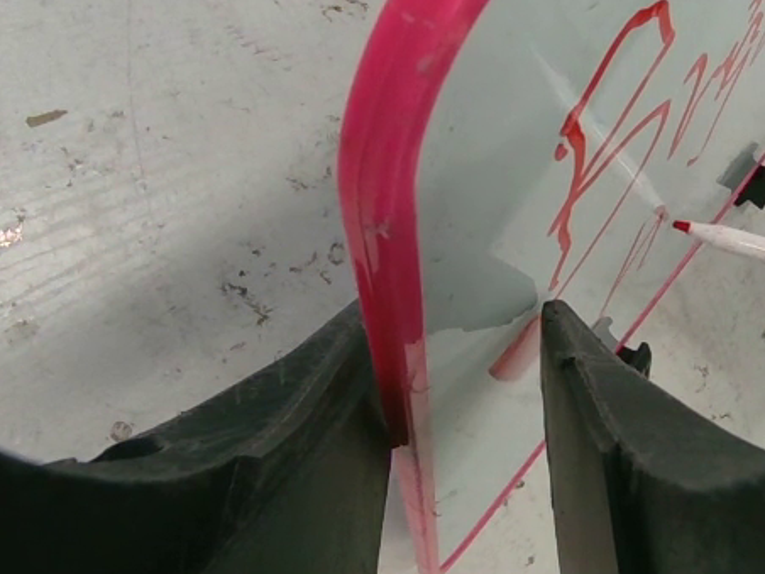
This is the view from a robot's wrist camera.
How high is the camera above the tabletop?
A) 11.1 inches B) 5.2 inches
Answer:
A)
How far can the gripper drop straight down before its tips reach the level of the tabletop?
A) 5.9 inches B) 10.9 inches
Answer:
A)
